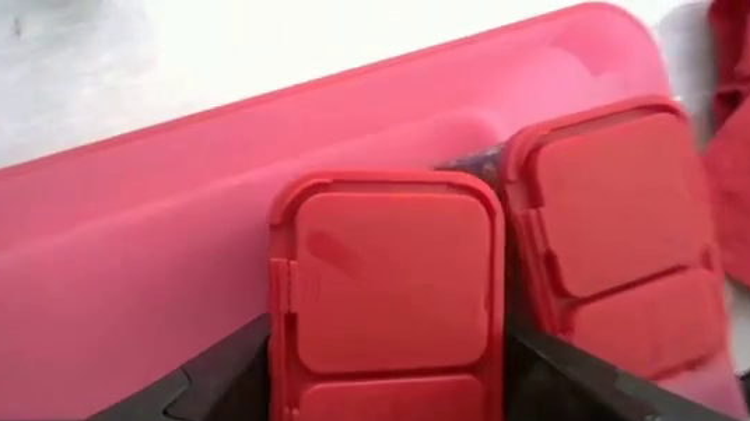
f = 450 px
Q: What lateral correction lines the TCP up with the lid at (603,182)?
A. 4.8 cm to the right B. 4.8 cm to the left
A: A
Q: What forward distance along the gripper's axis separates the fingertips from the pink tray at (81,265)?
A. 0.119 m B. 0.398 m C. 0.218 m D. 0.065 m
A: D
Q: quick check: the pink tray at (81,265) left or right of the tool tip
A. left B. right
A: A
